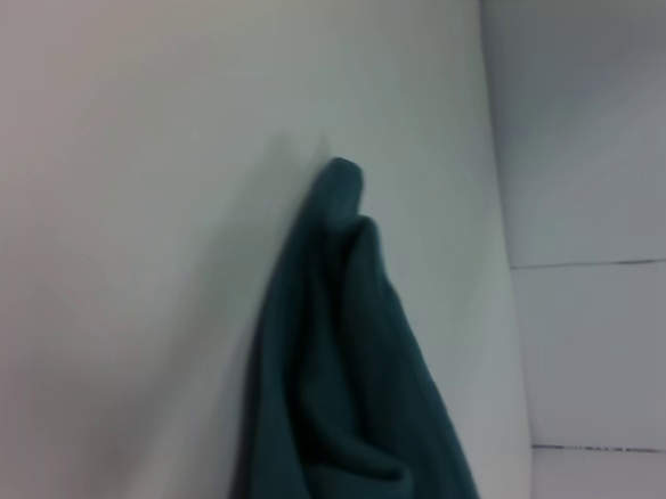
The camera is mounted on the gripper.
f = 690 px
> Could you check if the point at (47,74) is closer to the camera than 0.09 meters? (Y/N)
N
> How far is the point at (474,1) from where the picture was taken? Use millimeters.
819
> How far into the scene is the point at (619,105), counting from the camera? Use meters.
0.868
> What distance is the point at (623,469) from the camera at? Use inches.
45.0
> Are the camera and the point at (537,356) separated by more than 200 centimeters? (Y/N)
N
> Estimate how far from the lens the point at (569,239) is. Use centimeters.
98.3
